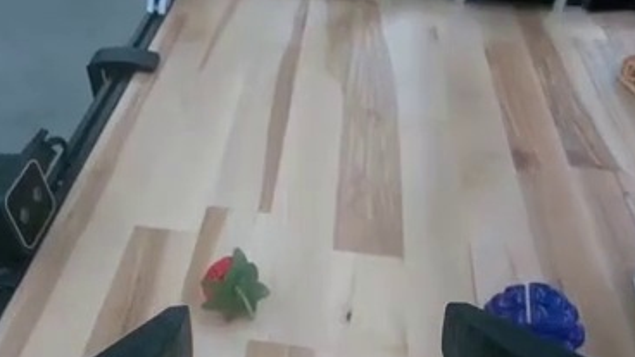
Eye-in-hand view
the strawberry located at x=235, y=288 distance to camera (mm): 310
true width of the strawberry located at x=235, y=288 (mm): 35
